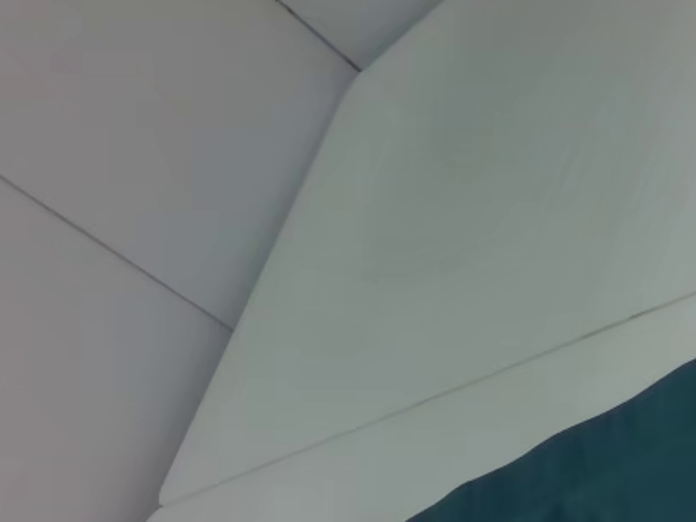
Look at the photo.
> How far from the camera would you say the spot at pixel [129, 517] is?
Approx. 95.8 centimeters.
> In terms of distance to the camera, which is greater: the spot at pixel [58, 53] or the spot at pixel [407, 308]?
The spot at pixel [58, 53].
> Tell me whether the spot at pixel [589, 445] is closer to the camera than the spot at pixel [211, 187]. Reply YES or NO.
YES.
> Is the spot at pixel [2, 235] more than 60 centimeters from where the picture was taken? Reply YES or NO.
YES.
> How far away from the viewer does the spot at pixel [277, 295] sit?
Approx. 100.9 centimeters.
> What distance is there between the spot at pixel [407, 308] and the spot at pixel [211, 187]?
Approx. 43.2 centimeters.
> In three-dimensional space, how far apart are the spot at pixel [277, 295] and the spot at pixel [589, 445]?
Approx. 57.1 centimeters.
